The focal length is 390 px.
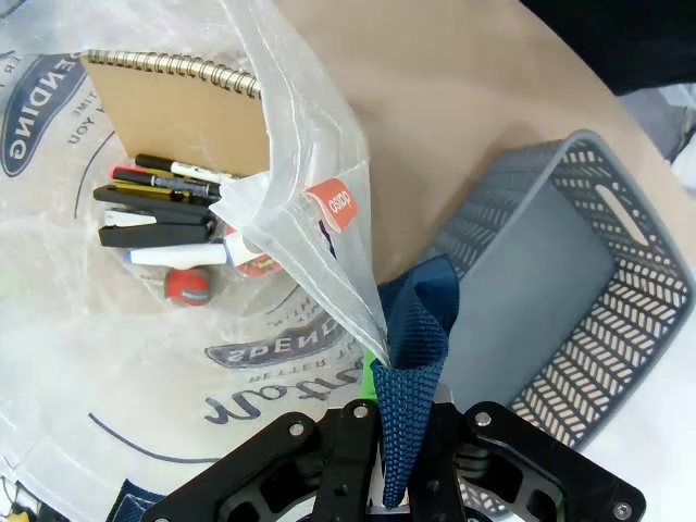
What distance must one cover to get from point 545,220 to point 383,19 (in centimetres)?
26.0

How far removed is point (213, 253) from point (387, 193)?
0.543 feet

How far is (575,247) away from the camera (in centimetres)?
38.9

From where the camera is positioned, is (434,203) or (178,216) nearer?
(178,216)

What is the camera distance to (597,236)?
385 millimetres

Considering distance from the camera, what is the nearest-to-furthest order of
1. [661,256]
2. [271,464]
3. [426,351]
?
[271,464] < [426,351] < [661,256]

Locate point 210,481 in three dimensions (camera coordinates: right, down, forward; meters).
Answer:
(-0.032, 0.049, 0.079)

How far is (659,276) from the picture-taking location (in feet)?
1.02

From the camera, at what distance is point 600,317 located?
0.38 metres

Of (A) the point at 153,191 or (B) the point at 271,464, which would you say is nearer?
(B) the point at 271,464

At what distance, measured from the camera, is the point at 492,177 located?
1.098 feet

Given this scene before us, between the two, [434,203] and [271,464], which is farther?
[434,203]

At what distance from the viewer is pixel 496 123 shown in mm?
350

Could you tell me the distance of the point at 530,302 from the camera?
0.40 meters

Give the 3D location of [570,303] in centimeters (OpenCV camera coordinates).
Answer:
(25.5, 4.0, 40.5)

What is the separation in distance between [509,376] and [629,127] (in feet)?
1.08

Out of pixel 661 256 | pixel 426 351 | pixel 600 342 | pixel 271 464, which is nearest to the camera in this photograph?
pixel 271 464

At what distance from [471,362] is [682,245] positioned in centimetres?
35.5

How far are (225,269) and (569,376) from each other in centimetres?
36.9

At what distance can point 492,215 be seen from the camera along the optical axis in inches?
10.98

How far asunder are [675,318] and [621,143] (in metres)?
0.21

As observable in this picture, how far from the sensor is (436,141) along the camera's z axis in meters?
0.35

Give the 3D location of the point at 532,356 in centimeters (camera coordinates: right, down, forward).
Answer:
(21.5, 10.2, 42.1)
